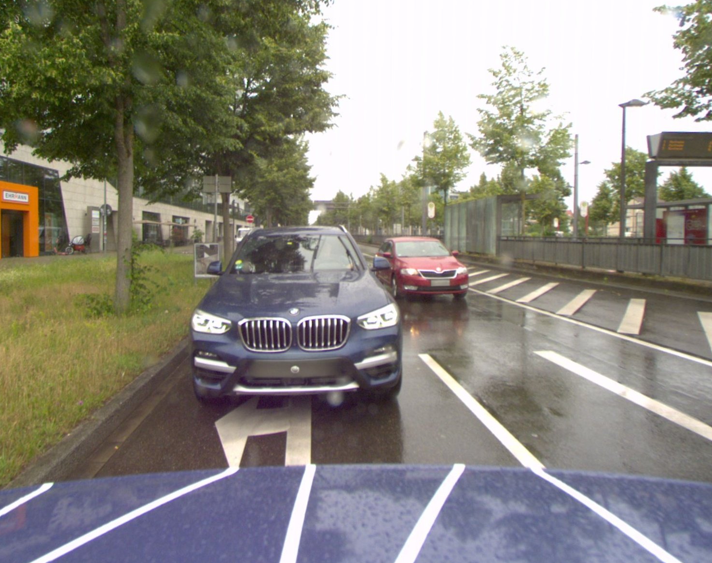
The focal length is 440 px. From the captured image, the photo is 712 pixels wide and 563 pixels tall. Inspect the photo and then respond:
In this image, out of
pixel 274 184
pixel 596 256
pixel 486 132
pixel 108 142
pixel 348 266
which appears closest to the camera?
pixel 348 266

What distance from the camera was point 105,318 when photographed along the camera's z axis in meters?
6.80

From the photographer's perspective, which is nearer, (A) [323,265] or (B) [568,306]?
(A) [323,265]

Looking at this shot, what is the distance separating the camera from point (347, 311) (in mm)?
3754

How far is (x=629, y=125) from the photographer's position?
11.8 meters

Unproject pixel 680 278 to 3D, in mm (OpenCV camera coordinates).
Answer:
(6957, -120, 10415)

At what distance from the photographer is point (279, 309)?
3.88 metres

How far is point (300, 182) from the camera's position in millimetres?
35953

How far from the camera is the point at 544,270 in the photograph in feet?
51.4

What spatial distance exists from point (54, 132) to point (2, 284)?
5610 mm

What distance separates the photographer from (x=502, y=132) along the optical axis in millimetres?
17161

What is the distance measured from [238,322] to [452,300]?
26.1ft

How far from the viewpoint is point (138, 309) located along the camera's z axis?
7125mm

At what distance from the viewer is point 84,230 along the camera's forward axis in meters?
29.5

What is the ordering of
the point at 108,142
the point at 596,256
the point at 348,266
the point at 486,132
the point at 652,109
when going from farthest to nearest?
the point at 486,132
the point at 596,256
the point at 652,109
the point at 108,142
the point at 348,266

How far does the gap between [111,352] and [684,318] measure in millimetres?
9778

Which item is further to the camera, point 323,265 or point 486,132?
point 486,132

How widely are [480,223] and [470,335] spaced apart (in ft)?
49.0

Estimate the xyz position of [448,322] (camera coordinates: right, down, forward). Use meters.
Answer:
(1.62, 0.73, 8.40)

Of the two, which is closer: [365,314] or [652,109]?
[365,314]

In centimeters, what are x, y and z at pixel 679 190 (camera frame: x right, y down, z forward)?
(2696, -781, 3986)

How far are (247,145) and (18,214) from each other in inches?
621

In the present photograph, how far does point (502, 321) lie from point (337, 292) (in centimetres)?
520
